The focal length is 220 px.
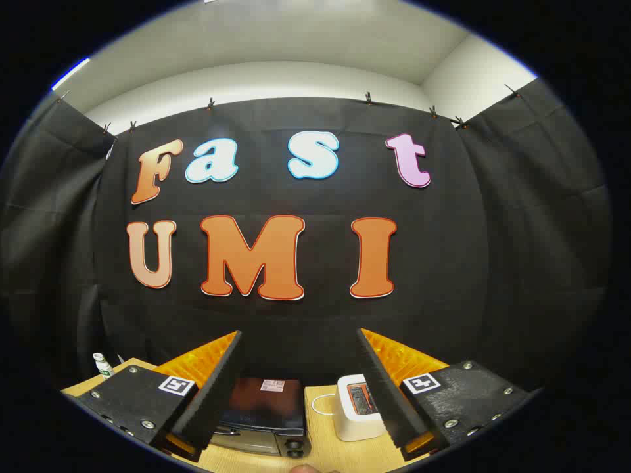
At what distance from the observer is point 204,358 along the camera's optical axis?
0.089m

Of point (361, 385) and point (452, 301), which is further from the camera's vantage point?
point (452, 301)

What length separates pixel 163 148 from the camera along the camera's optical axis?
2.289ft

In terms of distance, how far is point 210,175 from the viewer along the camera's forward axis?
2.228 ft

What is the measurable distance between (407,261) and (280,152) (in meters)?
0.598

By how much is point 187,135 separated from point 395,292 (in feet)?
3.509

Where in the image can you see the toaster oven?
(263,410)

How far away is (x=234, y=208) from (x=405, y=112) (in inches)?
34.08

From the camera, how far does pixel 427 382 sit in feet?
0.190

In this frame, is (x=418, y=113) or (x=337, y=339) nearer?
(x=337, y=339)

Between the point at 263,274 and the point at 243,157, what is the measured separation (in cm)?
47.1

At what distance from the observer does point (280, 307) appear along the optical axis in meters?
0.630

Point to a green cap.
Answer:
(102,365)

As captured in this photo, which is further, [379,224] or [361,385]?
[379,224]

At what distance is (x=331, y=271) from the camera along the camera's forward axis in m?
0.648

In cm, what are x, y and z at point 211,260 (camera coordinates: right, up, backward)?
(-33.8, -8.8, -63.9)

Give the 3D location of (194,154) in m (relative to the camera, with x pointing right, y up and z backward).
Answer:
(-0.463, 0.376, -0.692)

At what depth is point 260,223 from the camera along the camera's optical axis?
2.163ft

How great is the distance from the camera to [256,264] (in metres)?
0.642

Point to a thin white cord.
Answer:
(313, 403)

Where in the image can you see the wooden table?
(325, 447)
